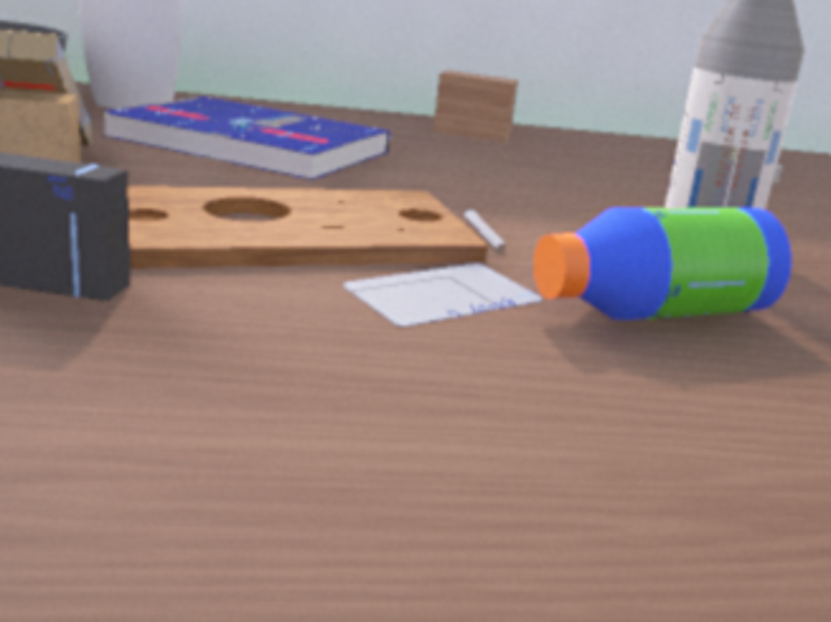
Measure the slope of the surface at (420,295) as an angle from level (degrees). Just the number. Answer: 0
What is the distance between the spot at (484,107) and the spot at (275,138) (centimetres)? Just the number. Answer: 24.9
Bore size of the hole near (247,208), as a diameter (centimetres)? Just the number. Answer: 5.0
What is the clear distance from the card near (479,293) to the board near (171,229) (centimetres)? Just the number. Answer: 0.5
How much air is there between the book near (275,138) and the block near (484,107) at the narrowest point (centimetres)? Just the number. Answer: 12.4
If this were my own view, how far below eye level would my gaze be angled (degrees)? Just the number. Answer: 23
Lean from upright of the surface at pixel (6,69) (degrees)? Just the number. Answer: 54
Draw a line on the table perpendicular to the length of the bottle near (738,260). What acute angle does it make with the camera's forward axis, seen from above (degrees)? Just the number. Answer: 19
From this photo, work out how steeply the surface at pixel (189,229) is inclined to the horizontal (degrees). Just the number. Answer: 0
